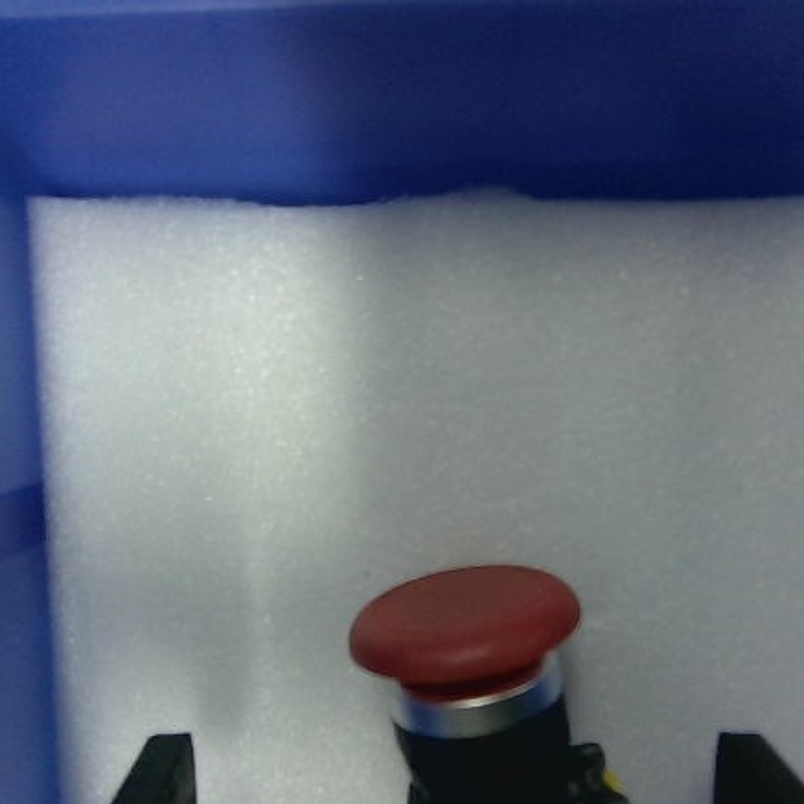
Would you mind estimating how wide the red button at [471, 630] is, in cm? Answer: about 3.7 cm
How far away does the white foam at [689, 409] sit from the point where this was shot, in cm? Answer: about 15.9 cm
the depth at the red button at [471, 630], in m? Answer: about 0.130 m
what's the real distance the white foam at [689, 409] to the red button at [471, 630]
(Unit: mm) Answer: about 63 mm
